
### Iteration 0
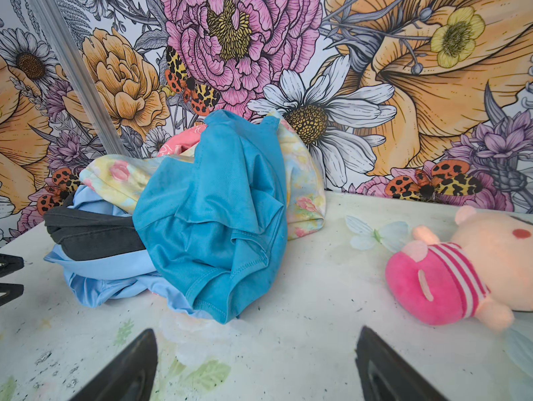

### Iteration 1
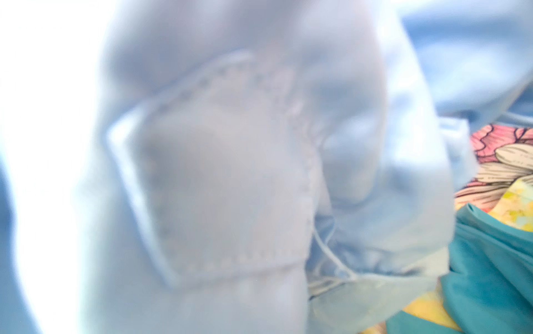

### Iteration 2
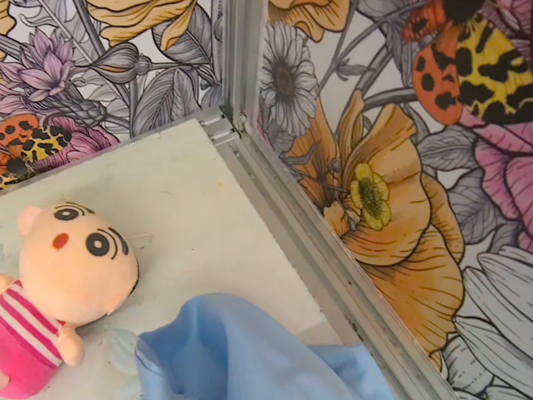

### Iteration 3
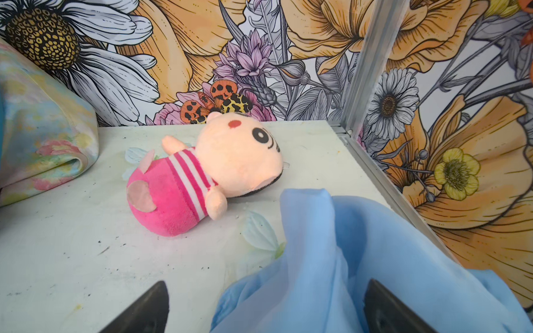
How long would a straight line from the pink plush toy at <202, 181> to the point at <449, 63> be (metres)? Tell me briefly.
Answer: Around 0.356 meters.
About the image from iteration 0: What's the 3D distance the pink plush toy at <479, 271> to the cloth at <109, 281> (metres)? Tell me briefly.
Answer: The distance is about 0.471 meters.
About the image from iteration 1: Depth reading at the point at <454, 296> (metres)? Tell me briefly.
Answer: Estimated at 0.198 meters.
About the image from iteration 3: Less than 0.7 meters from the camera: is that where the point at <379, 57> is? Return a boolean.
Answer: true
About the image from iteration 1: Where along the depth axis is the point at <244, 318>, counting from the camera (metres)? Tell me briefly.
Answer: Somewhere near 0.063 meters.
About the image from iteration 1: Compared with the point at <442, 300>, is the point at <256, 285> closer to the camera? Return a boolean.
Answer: true
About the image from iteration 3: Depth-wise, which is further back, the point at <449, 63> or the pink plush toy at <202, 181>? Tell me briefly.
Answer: Looks like the point at <449, 63>.
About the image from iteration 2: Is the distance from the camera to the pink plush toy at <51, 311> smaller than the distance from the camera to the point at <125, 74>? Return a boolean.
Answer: true
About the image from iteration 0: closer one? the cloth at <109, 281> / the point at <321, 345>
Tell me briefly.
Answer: It's the point at <321, 345>.
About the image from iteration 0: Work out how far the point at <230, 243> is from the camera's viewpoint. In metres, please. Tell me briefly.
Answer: Maybe 0.291 meters.
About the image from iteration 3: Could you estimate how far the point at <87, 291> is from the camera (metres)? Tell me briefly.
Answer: 0.177 meters from the camera.
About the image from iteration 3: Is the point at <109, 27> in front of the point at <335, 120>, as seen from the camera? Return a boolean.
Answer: true
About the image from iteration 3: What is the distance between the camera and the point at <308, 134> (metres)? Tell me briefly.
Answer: It's about 0.404 meters away.
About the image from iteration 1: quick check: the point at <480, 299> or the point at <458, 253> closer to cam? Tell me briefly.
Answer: Closer: the point at <480, 299>
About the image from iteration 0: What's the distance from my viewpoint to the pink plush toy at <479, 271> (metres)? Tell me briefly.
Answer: 0.252 meters or so.
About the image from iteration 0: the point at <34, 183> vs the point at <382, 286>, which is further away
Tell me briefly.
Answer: The point at <34, 183> is further away.
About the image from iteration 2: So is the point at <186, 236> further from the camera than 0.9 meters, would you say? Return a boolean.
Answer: false
